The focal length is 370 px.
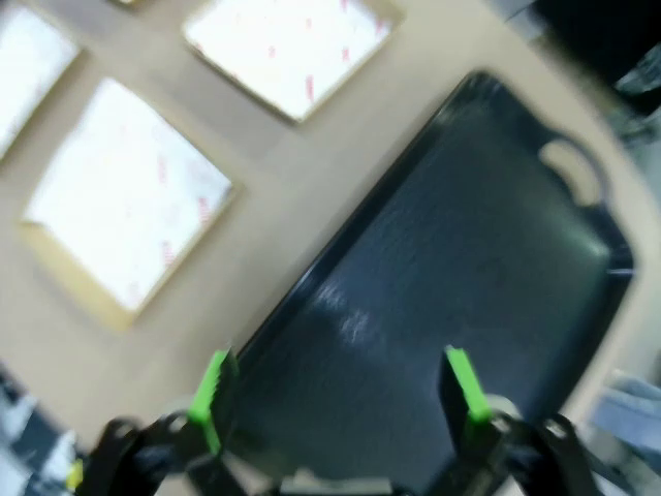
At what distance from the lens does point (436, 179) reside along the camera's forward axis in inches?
11.65

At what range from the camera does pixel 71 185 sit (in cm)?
25.2

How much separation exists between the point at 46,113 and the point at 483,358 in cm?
44.9

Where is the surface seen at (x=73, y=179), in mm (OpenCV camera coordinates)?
(-212, -64, 252)

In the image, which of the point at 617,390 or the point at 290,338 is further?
the point at 617,390

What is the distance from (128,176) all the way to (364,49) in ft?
0.733

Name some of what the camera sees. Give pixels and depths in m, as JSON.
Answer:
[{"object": "black tray", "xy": [465, 270], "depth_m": 0.302}]

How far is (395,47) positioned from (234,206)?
199 millimetres

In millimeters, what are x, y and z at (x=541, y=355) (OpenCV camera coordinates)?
(207, 97, 319)

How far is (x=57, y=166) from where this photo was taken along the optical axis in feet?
0.818

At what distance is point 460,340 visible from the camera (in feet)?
0.992

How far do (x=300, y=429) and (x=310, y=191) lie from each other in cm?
19.1

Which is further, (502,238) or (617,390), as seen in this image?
(617,390)

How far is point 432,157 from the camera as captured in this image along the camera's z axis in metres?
0.295

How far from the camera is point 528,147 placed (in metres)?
0.311

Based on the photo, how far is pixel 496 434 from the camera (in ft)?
0.272

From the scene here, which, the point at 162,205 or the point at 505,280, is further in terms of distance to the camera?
the point at 505,280

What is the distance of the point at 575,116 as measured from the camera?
331 millimetres
